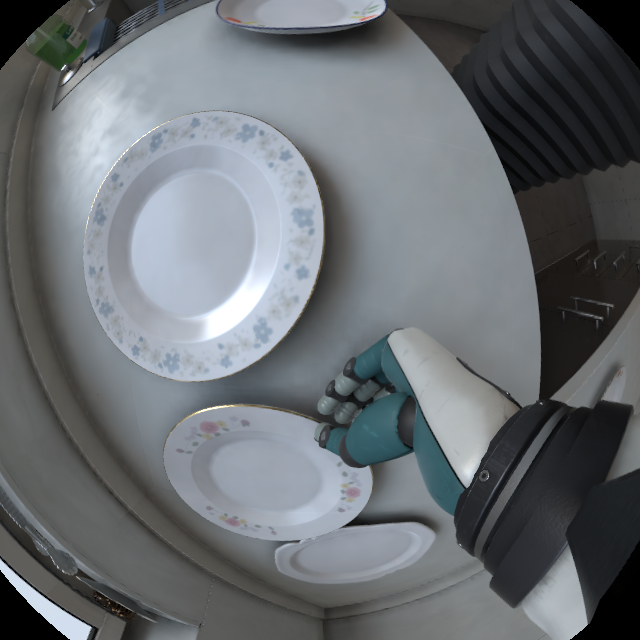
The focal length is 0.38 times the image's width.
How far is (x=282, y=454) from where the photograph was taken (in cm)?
21.7

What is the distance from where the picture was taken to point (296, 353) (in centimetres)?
20.5

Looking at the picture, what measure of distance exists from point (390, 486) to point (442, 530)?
0.228 metres

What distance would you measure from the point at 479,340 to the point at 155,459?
1.317 ft

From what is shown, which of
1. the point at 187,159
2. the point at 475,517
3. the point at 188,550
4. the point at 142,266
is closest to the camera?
the point at 475,517

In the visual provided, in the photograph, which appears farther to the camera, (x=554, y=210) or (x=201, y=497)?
(x=554, y=210)

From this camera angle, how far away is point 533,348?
8.73 inches

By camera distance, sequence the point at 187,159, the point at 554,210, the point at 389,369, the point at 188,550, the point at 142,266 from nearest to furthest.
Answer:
the point at 389,369
the point at 187,159
the point at 142,266
the point at 188,550
the point at 554,210

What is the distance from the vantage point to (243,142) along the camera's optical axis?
14.8 centimetres

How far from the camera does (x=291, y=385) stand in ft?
0.691

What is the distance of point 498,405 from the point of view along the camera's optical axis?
0.061 meters

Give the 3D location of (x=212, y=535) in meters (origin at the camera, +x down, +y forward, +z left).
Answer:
(0.350, 0.261, 0.175)

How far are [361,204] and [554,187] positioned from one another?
74.53 inches

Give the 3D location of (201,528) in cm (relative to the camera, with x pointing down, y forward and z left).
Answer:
(33.2, 25.6, 18.8)

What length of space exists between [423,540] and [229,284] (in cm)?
47.2

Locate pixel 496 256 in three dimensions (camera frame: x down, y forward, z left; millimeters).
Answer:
(-64, 197, -178)

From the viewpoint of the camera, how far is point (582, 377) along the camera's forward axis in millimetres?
263

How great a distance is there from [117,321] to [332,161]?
0.769 ft

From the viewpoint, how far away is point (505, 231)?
0.631 ft

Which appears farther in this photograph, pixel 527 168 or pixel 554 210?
pixel 554 210

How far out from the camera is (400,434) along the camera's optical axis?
8.7cm

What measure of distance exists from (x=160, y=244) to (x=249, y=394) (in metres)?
0.156

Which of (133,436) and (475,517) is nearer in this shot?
(475,517)
